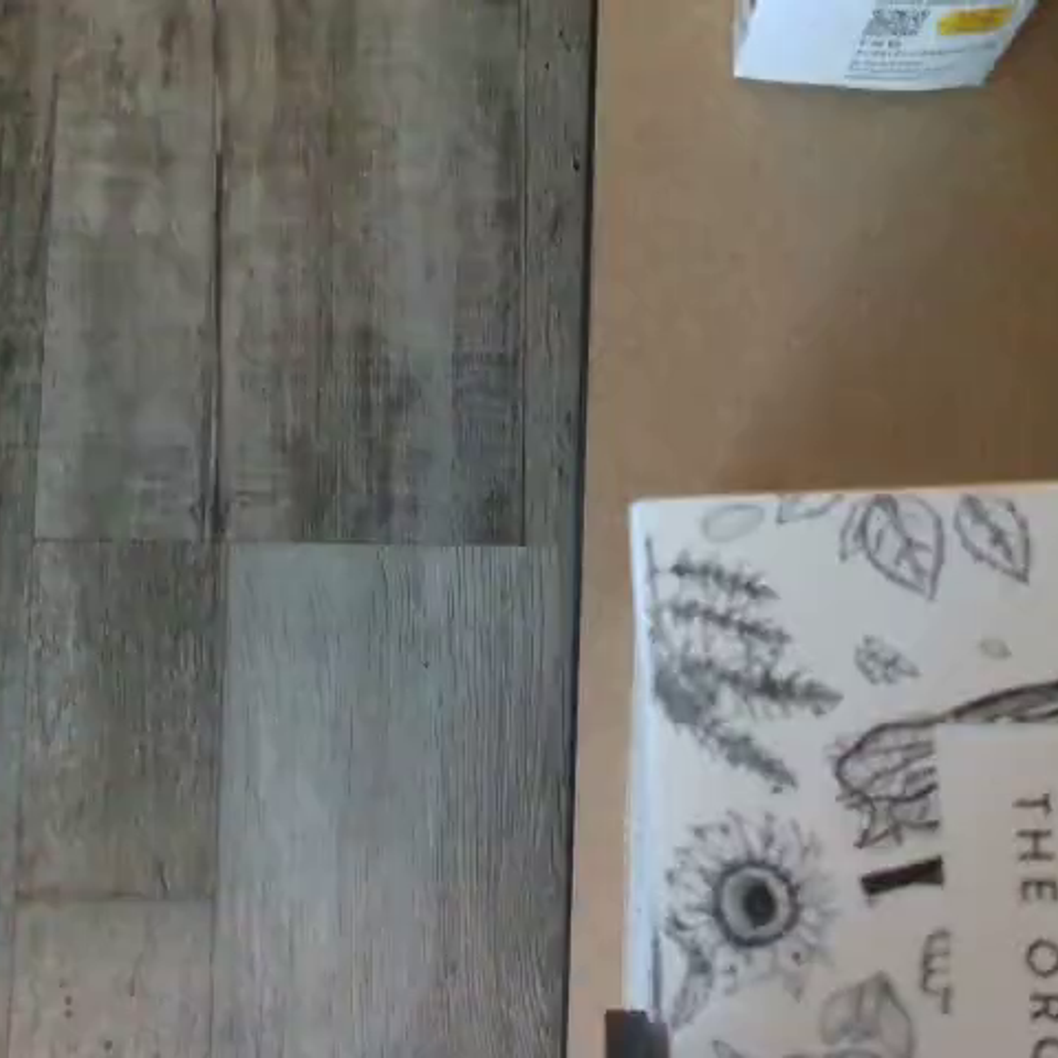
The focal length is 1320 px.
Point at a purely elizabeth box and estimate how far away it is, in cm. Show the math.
Location: (884, 45)
Opposite edges: (735, 45), (1008, 45)
Size in the image = 1008 − 735 = 273 px
Actual size ≈ 5.8 cm
Depth = focal length × actual size / size in the image = 1320 × 5.8 / 273 = 28.0 cm
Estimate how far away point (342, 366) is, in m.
0.38
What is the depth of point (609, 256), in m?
0.31
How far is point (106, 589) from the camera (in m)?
0.37
